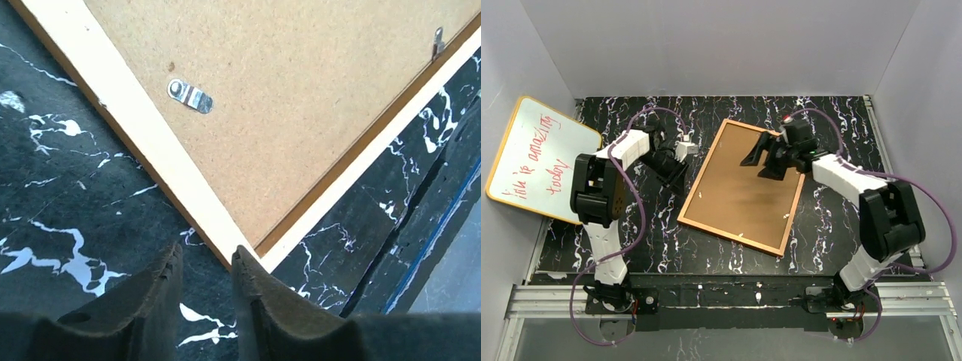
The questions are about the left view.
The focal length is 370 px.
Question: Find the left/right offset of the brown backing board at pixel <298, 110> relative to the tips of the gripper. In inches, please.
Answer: 1.9 inches right

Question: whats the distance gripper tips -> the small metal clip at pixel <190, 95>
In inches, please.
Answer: around 2.5 inches

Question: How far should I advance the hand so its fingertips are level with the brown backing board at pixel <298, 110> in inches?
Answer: around 3.0 inches

